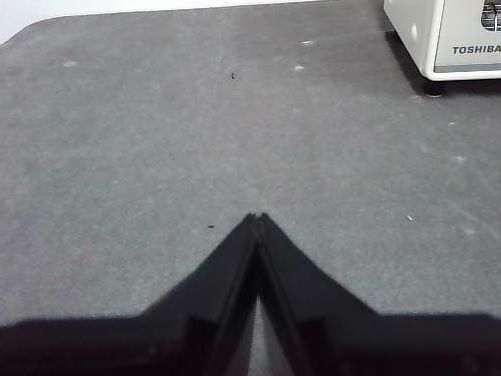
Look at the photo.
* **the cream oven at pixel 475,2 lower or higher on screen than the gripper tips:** higher
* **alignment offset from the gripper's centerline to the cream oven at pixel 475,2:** right by 0.18 m, up by 0.04 m
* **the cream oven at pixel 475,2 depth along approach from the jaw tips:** 0.28 m
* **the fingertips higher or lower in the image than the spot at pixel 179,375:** higher
